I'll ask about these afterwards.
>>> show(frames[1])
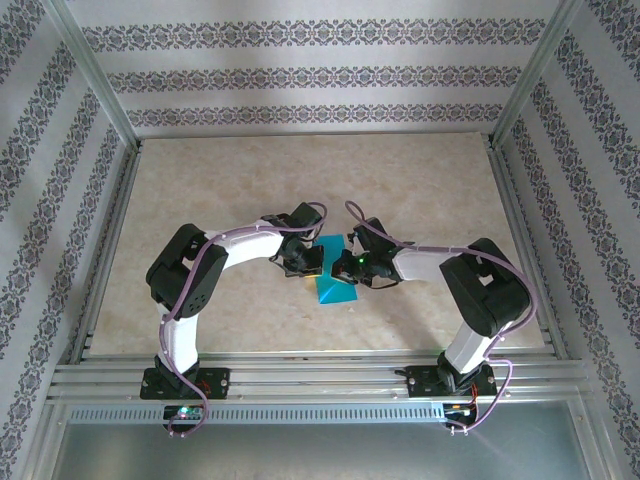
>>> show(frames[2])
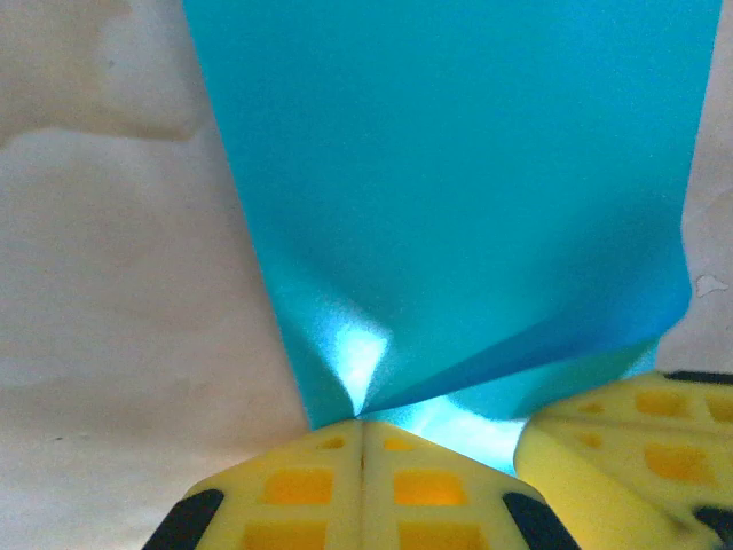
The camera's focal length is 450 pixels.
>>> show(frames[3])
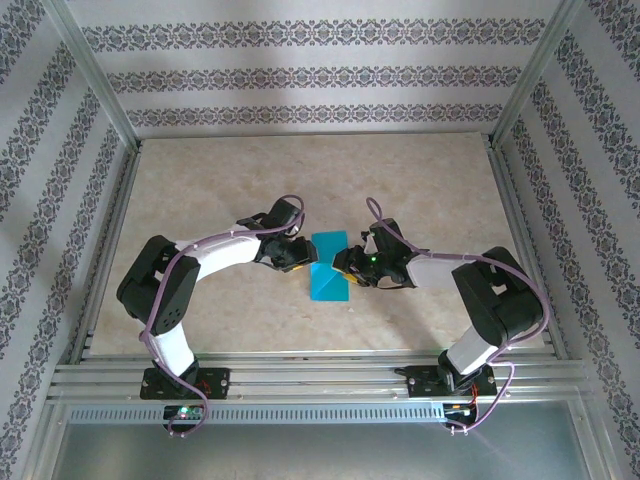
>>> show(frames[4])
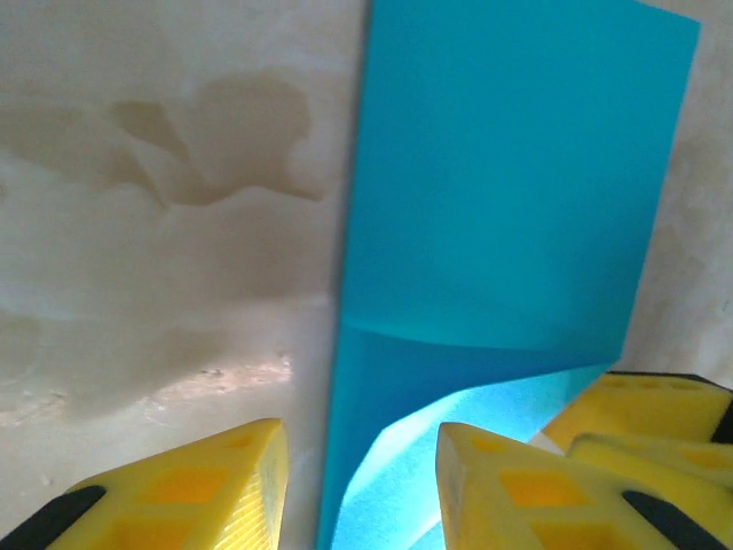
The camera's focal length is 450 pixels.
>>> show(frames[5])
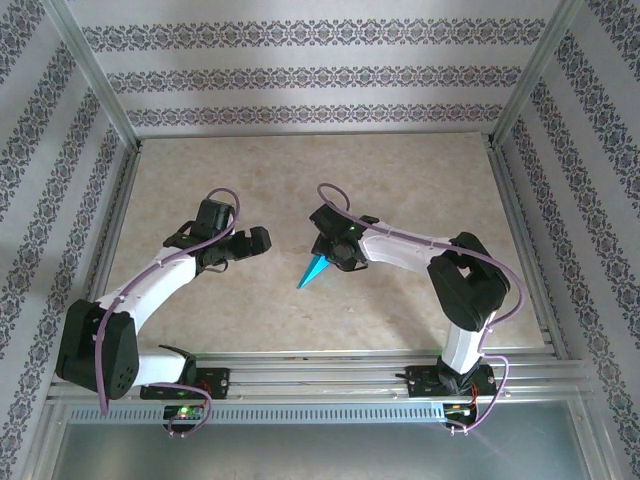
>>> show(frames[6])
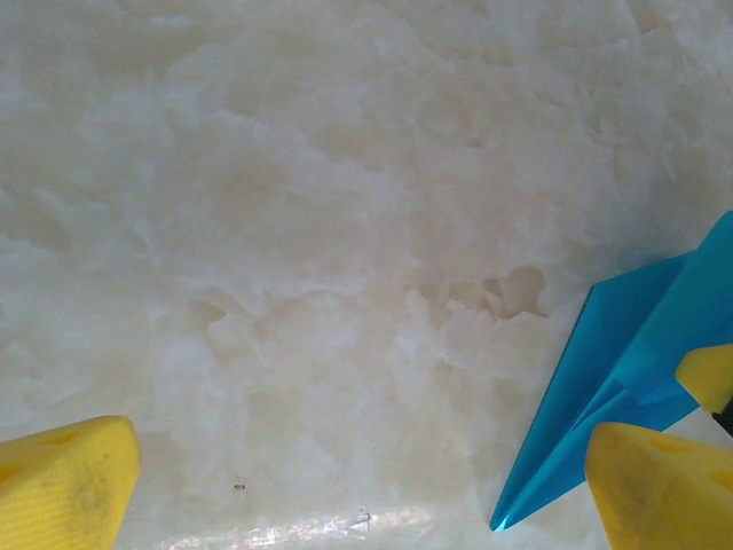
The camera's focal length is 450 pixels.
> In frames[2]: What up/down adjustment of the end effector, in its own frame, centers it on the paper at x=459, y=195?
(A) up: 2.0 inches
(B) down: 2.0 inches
(A)
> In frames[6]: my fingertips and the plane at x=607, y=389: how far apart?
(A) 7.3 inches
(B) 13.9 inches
(A)
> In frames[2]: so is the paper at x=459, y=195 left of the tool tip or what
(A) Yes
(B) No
(B)
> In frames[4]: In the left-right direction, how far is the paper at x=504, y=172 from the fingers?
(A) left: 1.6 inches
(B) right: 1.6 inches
(B)
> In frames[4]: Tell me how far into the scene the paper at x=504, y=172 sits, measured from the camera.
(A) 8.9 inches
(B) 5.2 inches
(B)
